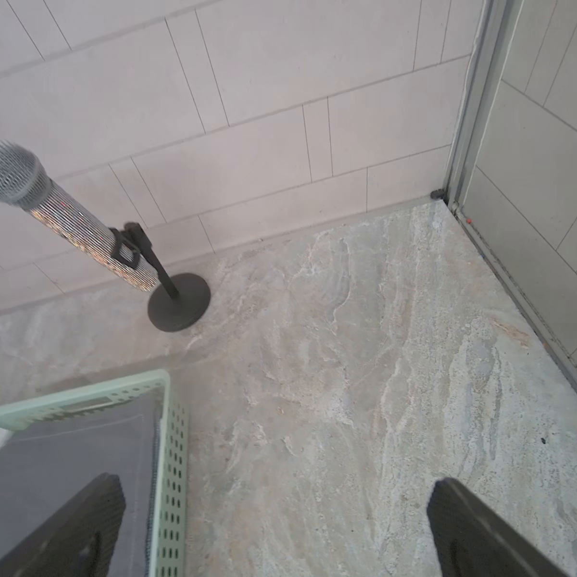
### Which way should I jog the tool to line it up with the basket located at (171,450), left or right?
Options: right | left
left

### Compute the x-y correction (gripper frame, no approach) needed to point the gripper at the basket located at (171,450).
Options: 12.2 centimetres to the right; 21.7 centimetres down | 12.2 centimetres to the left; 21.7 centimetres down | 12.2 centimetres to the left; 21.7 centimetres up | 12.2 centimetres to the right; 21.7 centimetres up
12.2 centimetres to the left; 21.7 centimetres down

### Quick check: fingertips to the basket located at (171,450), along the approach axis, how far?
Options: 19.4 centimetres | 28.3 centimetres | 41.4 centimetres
19.4 centimetres

